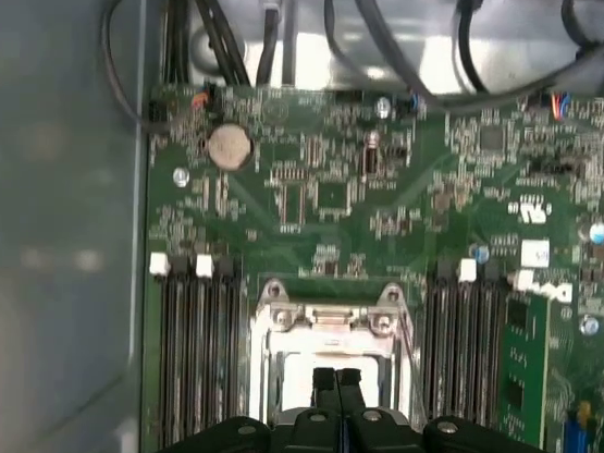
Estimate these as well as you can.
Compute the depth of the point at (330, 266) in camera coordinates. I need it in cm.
Looks like 20.4 centimetres.
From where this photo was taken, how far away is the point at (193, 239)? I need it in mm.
Somewhere near 207 millimetres.
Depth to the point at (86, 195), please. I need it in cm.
The point at (86, 195) sits about 16.1 centimetres away.
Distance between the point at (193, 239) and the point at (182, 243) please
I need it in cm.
They're about 0.6 centimetres apart.
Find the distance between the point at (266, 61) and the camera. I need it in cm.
Roughly 21.7 centimetres from the viewpoint.
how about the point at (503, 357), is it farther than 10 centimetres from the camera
yes
